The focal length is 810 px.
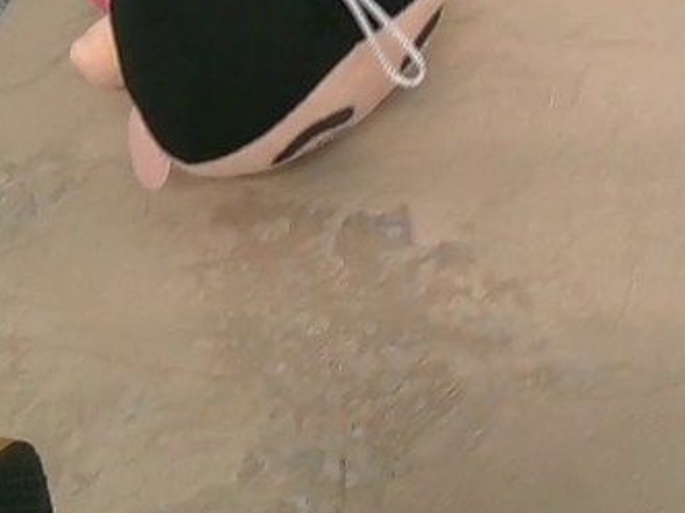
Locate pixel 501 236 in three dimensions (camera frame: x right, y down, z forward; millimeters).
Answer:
(50, -6, 249)

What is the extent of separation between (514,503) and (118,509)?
0.109m

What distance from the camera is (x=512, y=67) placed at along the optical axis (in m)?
0.290

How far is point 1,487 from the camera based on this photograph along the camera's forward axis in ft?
0.306

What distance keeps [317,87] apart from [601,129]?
0.317 ft

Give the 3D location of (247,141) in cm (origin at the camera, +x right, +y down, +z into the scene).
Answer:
(-2.9, -3.5, 24.8)

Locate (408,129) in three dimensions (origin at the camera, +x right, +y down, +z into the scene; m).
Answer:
(0.024, -0.046, 0.287)

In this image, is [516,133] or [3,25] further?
[3,25]

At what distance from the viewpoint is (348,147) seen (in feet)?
0.951

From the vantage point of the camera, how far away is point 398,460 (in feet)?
0.722

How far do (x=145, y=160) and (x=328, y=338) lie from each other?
92mm

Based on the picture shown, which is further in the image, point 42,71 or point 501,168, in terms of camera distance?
point 42,71

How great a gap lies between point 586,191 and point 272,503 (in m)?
0.130

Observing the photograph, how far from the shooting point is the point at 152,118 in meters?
0.253

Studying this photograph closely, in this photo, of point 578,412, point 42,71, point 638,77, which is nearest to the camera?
point 578,412

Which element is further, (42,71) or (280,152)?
(42,71)

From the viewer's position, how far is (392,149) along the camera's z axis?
11.16 inches

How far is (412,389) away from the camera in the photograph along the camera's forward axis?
0.754 feet

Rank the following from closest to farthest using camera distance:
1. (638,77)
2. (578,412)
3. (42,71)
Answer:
(578,412), (638,77), (42,71)

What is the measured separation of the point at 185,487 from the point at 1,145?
187 millimetres

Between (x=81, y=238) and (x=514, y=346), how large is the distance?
16.4 cm

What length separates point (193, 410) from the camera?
9.75 inches

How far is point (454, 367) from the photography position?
0.230 m
